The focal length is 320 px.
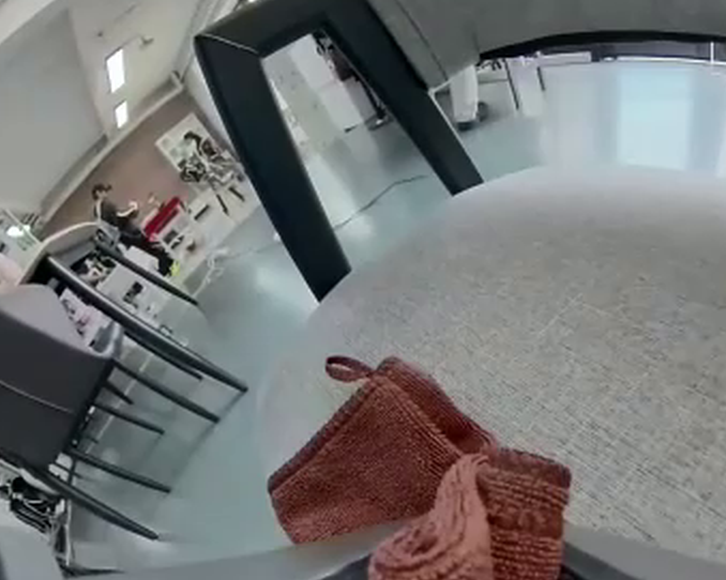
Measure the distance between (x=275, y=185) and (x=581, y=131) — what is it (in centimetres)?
147.5

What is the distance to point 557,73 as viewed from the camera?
187.6cm

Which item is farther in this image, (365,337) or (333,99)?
(333,99)

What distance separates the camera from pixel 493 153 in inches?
53.13

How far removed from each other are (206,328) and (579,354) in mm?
1810

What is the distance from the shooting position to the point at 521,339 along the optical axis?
13.2cm

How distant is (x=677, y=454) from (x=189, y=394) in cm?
156.3

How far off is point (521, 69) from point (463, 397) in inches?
82.94

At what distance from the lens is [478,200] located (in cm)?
24.6

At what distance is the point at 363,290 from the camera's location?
235mm

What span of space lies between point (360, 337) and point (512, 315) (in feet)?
0.305

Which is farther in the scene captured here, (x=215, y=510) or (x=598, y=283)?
(x=215, y=510)

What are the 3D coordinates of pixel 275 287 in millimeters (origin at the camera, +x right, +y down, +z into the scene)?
(-380, -14, 1490)

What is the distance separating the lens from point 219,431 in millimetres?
1037

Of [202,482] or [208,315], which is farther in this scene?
[208,315]

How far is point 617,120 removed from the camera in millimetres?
1102

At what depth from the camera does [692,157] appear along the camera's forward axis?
73.6cm

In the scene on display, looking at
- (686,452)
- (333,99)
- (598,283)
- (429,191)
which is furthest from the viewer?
(333,99)

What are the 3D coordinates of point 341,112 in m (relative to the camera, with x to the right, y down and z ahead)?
(-0.293, -1.780, 3.321)

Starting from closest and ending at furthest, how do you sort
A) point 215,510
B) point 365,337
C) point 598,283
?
point 598,283, point 365,337, point 215,510

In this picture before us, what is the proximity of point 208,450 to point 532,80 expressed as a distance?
2.410 meters

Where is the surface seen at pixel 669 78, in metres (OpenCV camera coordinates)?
(1.560, -1.368, 1.209)

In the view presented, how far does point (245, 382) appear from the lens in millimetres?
1108
